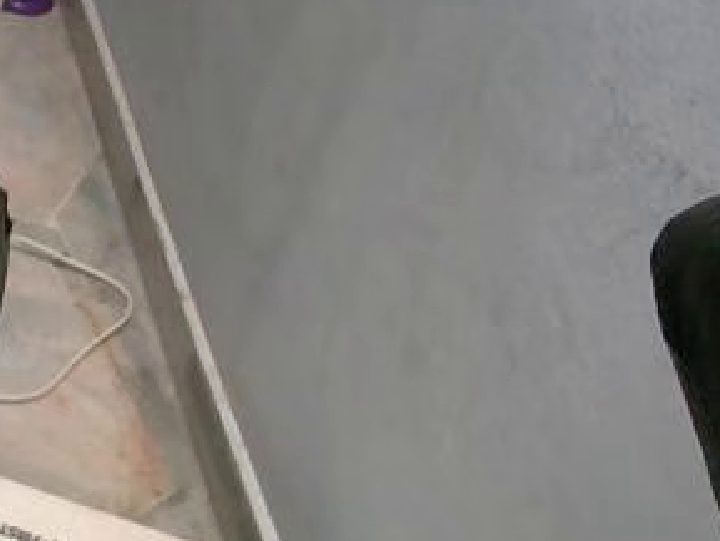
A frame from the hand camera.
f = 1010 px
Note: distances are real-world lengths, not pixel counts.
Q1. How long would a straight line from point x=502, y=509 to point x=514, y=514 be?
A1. 1.1 centimetres

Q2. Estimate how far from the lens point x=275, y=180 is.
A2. 87.4 centimetres

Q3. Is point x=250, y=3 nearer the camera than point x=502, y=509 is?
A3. No

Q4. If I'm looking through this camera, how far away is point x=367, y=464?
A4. 76.2 centimetres

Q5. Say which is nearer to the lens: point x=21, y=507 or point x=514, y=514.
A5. Point x=514, y=514

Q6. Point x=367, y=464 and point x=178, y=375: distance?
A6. 33.1 centimetres

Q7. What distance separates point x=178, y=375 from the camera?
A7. 103.0 centimetres

